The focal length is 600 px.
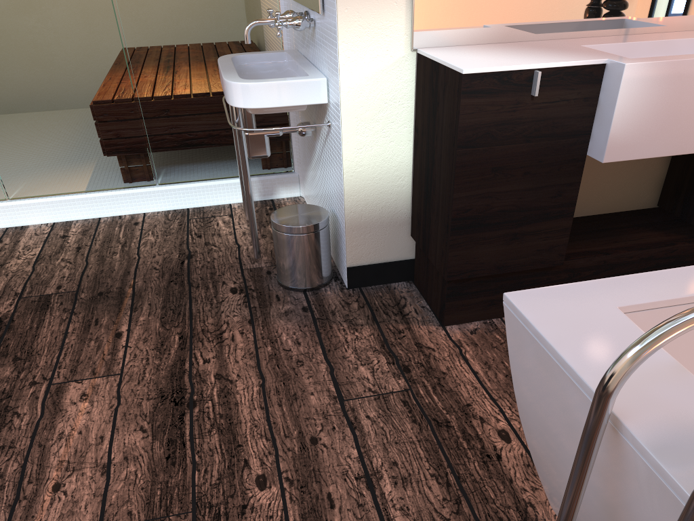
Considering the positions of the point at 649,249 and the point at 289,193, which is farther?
the point at 289,193

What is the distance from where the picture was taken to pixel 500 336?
2.00m

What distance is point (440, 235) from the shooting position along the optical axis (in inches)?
75.1

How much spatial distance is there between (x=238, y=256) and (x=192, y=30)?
103 centimetres

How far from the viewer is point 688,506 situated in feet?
1.87

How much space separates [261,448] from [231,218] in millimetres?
1547

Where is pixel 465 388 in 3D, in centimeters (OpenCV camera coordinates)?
(35, 31, 179)

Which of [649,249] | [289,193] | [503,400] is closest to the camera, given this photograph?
[503,400]

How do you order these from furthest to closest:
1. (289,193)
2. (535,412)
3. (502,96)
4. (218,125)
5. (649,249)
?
(289,193) → (218,125) → (649,249) → (502,96) → (535,412)

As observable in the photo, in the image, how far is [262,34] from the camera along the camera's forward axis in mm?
2725

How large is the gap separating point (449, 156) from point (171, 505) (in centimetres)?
119

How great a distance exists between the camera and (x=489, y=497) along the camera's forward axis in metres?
1.45

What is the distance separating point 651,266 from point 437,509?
1257 millimetres

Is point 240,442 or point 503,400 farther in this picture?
point 503,400

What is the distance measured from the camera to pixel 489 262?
75.4 inches

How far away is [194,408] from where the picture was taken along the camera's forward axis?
68.6 inches

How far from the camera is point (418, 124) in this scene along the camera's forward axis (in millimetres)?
1950

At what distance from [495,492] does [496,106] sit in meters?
1.00

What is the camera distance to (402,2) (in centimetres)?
180

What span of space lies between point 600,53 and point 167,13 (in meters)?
1.82

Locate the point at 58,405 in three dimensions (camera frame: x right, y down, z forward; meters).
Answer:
(-0.85, 0.36, 1.77)

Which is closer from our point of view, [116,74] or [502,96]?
[502,96]

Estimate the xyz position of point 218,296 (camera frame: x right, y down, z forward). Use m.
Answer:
(-0.49, 0.05, 2.28)
